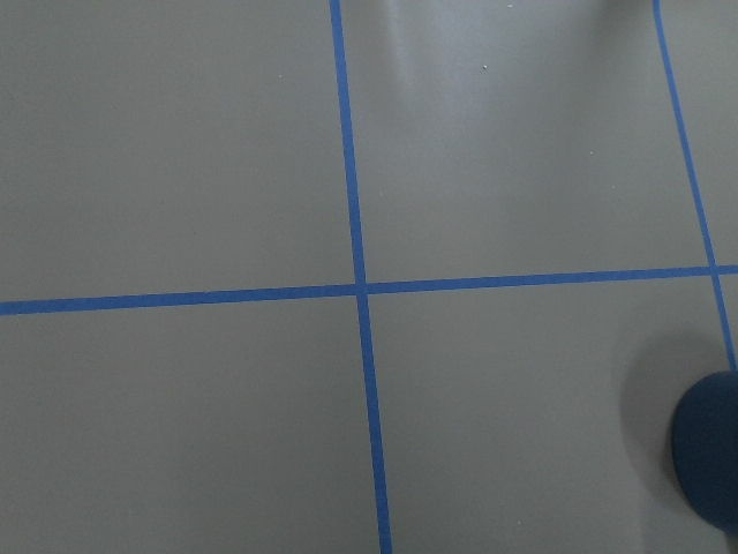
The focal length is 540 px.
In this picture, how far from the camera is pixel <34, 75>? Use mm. 441
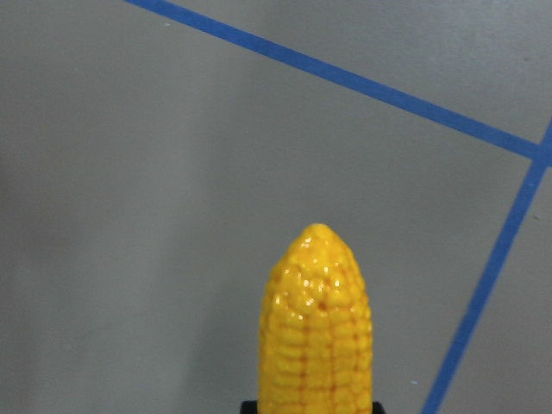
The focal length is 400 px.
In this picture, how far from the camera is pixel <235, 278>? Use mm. 281
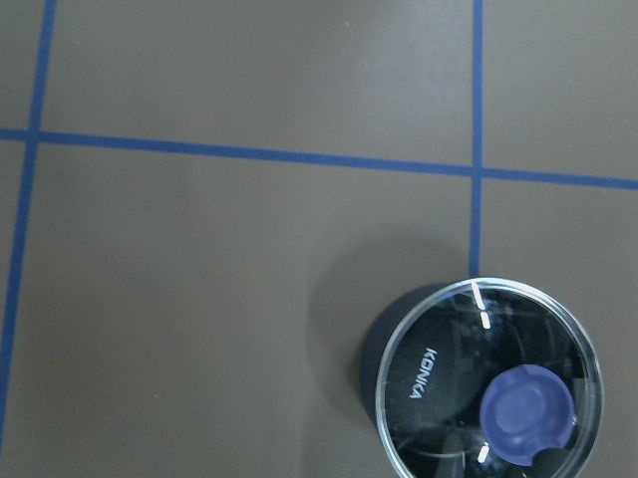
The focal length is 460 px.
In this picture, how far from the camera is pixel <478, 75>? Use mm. 449
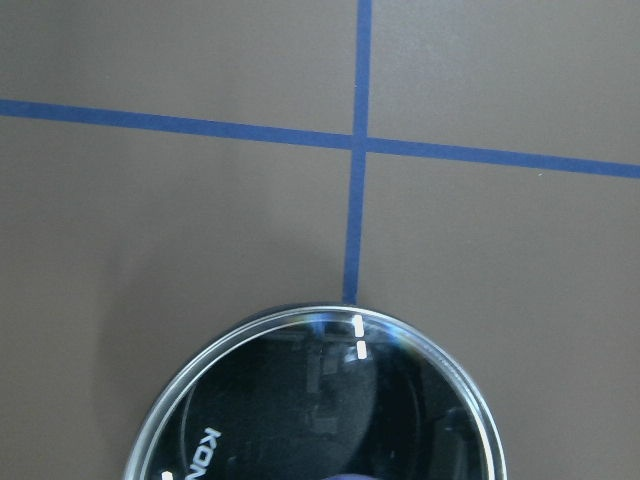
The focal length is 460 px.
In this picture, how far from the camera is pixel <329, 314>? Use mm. 233
